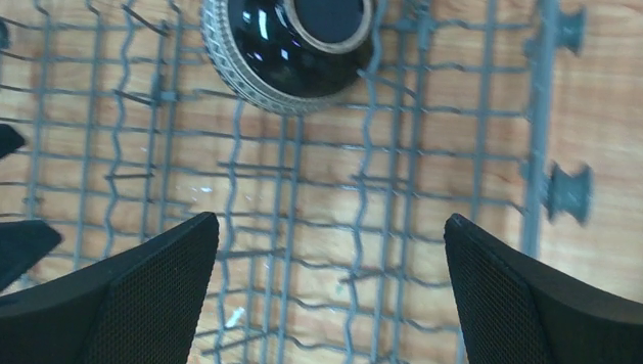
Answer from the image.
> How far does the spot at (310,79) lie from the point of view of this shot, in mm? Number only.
247
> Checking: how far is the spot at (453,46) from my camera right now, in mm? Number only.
290
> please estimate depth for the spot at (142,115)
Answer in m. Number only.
0.379
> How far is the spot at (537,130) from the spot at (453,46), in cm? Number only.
12.0
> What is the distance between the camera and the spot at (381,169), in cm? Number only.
31.0
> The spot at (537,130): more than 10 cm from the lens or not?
yes
